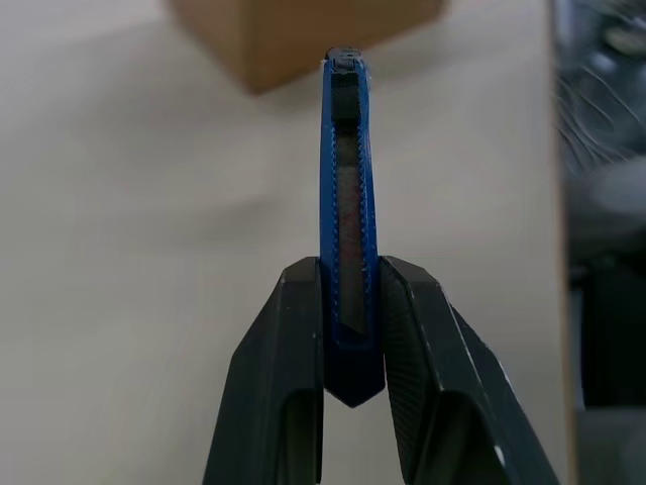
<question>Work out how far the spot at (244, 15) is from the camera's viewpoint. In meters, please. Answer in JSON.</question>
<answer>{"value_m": 0.164}</answer>
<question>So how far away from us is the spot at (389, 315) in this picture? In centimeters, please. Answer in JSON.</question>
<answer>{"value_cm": 7.9}</answer>
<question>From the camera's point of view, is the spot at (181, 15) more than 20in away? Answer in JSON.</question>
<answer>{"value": false}</answer>
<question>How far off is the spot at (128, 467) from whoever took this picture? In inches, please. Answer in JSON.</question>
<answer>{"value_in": 3.9}</answer>
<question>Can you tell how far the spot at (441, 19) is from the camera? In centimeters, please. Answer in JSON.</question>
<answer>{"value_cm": 23.5}</answer>
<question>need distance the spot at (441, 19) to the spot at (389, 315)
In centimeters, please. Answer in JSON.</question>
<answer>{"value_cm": 22.3}</answer>
